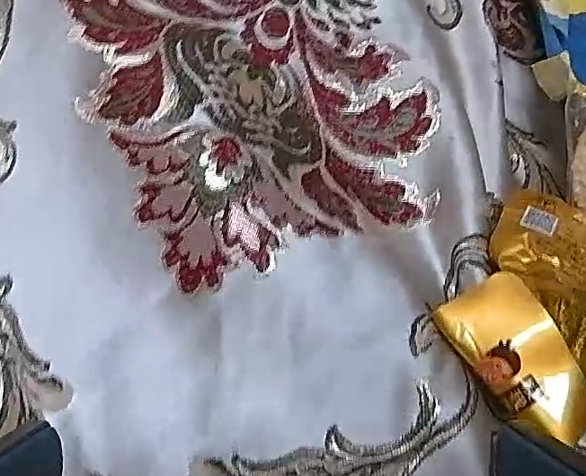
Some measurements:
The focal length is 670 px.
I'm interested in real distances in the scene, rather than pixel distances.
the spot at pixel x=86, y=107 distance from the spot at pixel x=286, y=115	7.9 cm
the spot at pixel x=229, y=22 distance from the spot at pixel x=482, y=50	13.6 cm
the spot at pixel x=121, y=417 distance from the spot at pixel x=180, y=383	2.3 cm
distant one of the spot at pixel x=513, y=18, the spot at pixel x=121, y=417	The spot at pixel x=513, y=18
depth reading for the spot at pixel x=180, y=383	22.0 cm
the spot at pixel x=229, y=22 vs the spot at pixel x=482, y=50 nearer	The spot at pixel x=229, y=22
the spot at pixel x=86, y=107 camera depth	24.3 cm
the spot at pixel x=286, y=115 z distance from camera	26.7 cm
